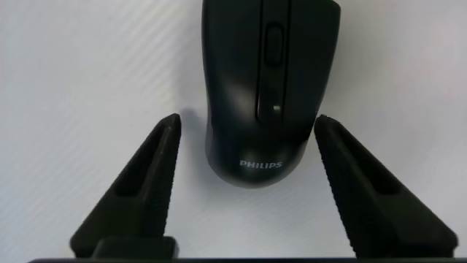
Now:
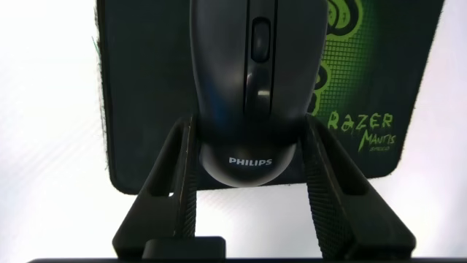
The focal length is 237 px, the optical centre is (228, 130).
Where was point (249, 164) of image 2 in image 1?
moved
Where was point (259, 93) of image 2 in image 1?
moved
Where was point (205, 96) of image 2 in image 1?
on the gripper
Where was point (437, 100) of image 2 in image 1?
out of view
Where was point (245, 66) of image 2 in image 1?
moved
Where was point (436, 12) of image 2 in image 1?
out of view
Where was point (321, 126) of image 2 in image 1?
on the gripper
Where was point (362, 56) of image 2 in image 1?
out of view
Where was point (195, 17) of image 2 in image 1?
on the gripper
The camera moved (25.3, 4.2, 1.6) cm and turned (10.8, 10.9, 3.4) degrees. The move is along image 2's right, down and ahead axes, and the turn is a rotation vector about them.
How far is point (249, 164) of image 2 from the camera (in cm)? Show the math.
Same point in image 1: it moved, so can't triangulate
Depth by eye ≈ 11.0 cm
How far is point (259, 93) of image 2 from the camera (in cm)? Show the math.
Same point in image 1: it moved, so can't triangulate
Depth by eye ≈ 9.6 cm
